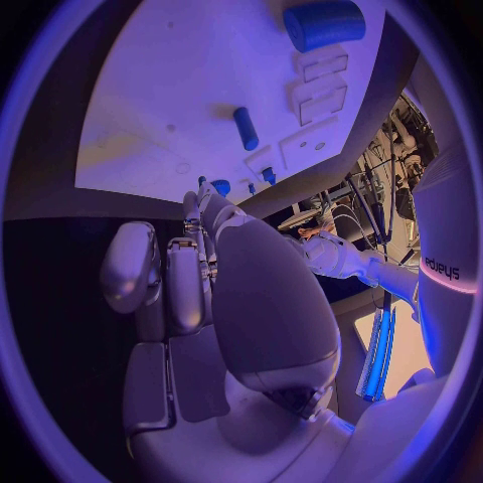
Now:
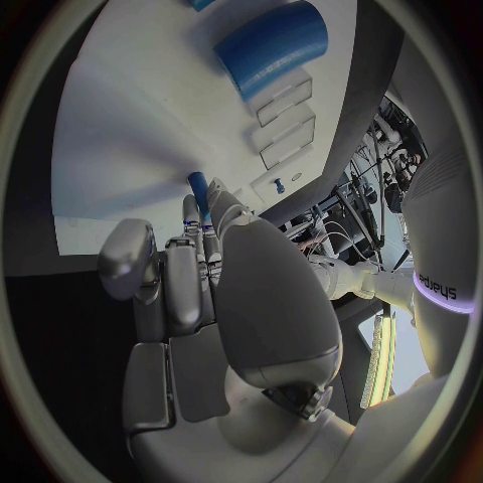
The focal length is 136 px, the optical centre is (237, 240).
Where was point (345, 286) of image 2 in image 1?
[352, 267]
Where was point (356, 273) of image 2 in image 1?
[363, 257]
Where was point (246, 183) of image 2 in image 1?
[275, 140]
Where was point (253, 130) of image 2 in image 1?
[295, 85]
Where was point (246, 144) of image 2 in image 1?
[286, 98]
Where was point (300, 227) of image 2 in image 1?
[307, 214]
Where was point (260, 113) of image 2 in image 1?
[306, 69]
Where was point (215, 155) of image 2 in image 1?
[259, 100]
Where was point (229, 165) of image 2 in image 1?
[268, 115]
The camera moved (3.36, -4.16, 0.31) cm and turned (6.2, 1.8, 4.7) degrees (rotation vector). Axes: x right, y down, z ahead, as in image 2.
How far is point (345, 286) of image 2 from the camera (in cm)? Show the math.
Match in image 1: (352, 267)
Lens distortion: too large to triangulate
Estimated depth: about 35.9 cm
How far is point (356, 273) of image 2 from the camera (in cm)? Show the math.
Match in image 1: (363, 257)
Lens distortion: too large to triangulate
Estimated depth: about 39.1 cm
